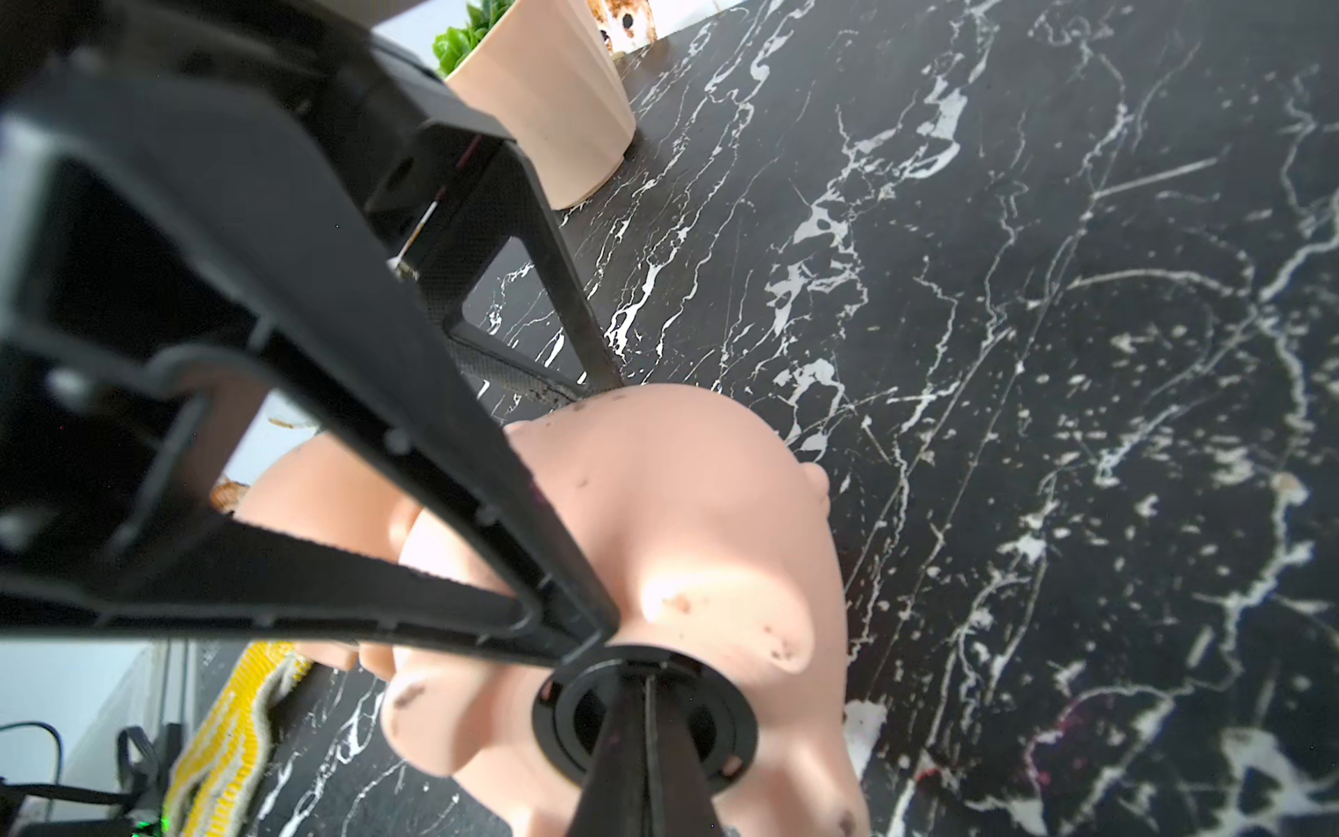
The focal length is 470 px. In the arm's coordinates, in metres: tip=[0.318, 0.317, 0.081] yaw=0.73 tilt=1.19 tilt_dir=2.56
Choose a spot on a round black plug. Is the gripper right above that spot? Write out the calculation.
Round black plug: pixel (561, 714)
Going straight down, the gripper lands at: (652, 691)
Gap right in the picture ≈ -0.014 m
Gap up in the picture ≈ -0.005 m
Picture right, in the arm's axes = (cos(yaw), sin(yaw)) = (cos(0.73), sin(0.73)) = (0.745, 0.667)
Picture up, in the arm's axes = (-sin(yaw), cos(yaw)) = (-0.667, 0.745)
Move = gap right × picture right + gap up × picture up = -0.014 × (0.745, 0.667) + (-0.005) × (-0.667, 0.745) = (-0.007, -0.013) m
New position = tip + move = (0.318, 0.317) + (-0.007, -0.013) = (0.311, 0.304) m
Length of the move = √((-0.007)² + (-0.013)²) = 0.015 m
Lined up (within 0.02 m)? 0.015 < 0.02, so yes
